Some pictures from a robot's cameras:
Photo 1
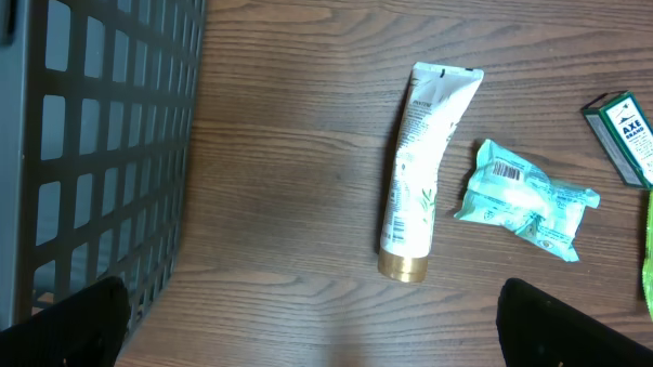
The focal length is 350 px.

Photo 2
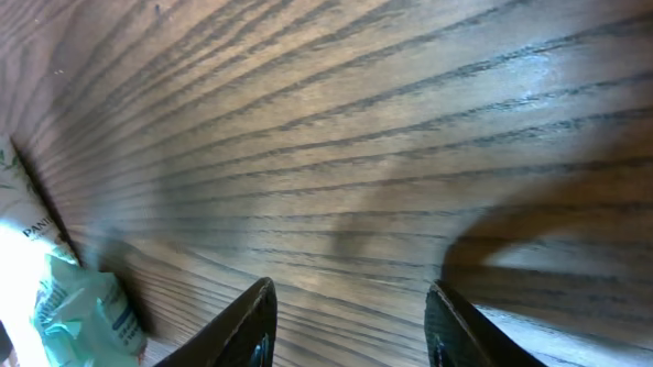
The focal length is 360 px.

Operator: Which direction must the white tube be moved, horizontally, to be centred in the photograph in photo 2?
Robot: Right
